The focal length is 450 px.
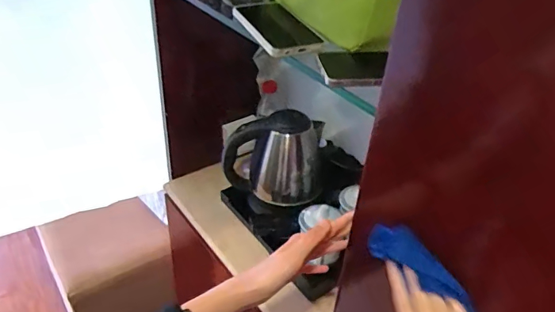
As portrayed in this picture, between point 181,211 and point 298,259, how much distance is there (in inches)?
23.69

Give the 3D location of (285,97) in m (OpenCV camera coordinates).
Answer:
(0.017, -0.137, 1.045)

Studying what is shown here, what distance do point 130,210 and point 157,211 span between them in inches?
3.56

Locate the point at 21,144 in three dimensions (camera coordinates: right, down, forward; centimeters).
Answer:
(-51.4, -2.3, 90.9)

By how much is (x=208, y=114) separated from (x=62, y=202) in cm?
38.4

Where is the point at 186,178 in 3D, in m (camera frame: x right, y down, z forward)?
(-0.224, 0.056, 1.117)

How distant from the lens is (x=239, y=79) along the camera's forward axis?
3.482ft

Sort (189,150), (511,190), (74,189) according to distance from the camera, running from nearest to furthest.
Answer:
(511,190), (74,189), (189,150)

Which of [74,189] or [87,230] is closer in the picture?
[74,189]

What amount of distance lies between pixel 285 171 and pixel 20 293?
4.952 feet

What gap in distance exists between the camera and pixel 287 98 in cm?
103.6

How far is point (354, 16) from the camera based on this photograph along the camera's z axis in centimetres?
60.2

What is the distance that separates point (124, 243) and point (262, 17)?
104.7 cm

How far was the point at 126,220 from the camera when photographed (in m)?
1.551

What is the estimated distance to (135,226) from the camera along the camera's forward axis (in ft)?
5.095

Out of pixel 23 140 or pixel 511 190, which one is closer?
pixel 511 190

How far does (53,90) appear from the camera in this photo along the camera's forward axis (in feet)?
2.781

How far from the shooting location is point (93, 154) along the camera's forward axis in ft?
3.276

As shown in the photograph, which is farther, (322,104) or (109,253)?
(109,253)

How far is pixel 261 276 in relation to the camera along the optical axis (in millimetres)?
497

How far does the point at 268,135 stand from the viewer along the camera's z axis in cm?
90.2

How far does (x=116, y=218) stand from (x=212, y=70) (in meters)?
0.758

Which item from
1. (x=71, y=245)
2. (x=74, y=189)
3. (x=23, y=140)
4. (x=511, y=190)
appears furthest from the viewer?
(x=71, y=245)
